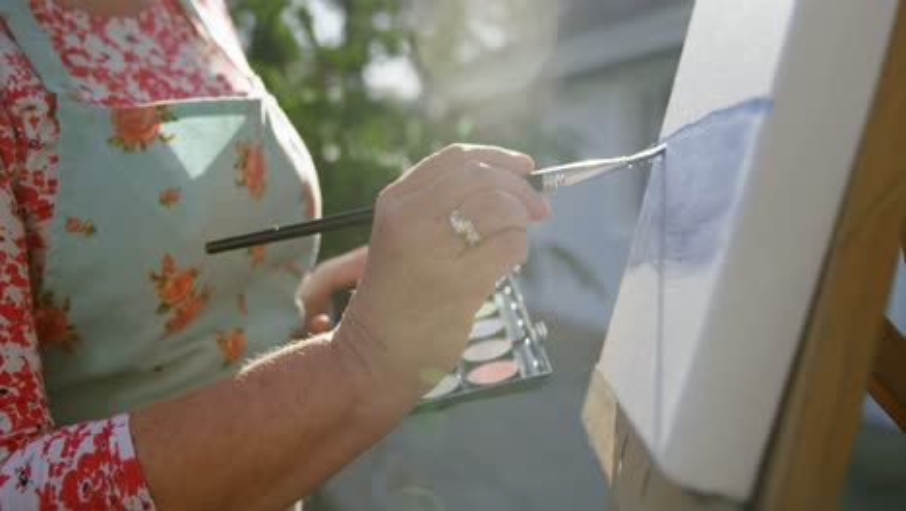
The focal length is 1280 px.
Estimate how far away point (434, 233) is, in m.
0.34
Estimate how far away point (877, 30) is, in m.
0.28
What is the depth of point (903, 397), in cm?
34.4
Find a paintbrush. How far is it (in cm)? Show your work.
Position in the image: (364, 213)
Edges: (206, 248), (663, 151)
Span in pixels = sqrt((663 - 206)^2 + (248 - 151)^2) = 467 px
Real span ≈ 13.5 cm
Depth = focal length * real span / span in pixels = 1280 * 13.5 / 467 = 37.0 cm
